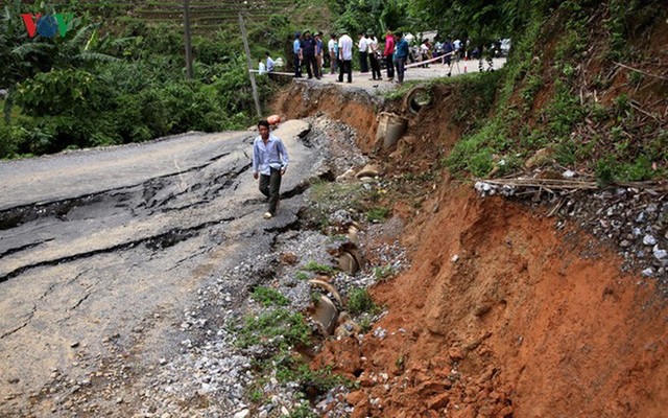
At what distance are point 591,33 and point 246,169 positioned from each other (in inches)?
290

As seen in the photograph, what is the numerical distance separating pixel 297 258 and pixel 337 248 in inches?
26.5

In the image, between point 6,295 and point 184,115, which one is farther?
point 184,115

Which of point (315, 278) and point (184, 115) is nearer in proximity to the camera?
point (315, 278)

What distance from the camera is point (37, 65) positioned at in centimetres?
1714

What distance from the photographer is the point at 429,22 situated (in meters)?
9.91

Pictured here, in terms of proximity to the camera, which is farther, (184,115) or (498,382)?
(184,115)

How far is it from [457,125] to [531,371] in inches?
252

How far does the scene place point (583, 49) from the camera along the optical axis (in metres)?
6.63

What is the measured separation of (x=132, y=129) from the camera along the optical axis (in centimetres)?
1603

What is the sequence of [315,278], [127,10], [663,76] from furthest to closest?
[127,10] > [315,278] > [663,76]

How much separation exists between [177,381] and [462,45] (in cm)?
755

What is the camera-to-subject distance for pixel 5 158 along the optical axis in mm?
12930

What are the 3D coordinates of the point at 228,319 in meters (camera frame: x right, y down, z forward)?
(-1.26, 1.31, 6.68)

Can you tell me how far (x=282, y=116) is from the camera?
20.8m

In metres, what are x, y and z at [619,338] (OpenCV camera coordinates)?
(2.00, 0.91, 3.94)

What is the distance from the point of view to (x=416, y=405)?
509cm

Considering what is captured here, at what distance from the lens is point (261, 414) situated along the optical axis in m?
5.25

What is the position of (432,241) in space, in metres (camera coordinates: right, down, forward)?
(1.27, 0.42, 7.23)

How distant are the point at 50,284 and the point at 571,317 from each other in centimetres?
607

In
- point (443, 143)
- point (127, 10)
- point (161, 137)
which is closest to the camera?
point (443, 143)

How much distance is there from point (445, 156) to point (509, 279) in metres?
4.92

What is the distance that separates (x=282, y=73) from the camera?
2241 cm
